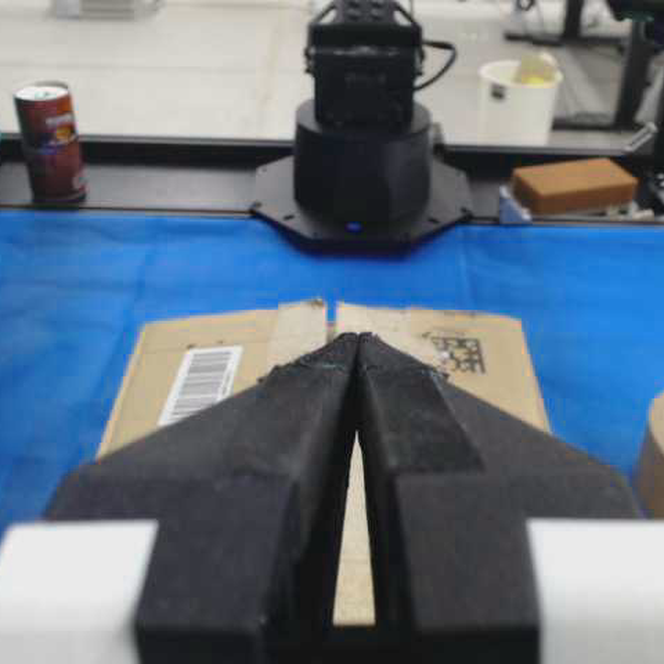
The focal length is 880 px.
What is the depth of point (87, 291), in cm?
69.2
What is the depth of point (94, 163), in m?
0.903
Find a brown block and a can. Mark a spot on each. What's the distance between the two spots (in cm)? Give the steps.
Brown block: at (574, 184), depth ≈ 85.3 cm
Can: at (50, 139), depth ≈ 83.6 cm
Offset in the image plane ≈ 50.4 cm
Depth offset = 85.3 - 83.6 = 1.7 cm
Distance = sqrt(offset in the image plane^2 + depth offset^2) = sqrt(50.4^2 + 1.7^2) = 50.4 cm
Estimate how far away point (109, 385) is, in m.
0.589
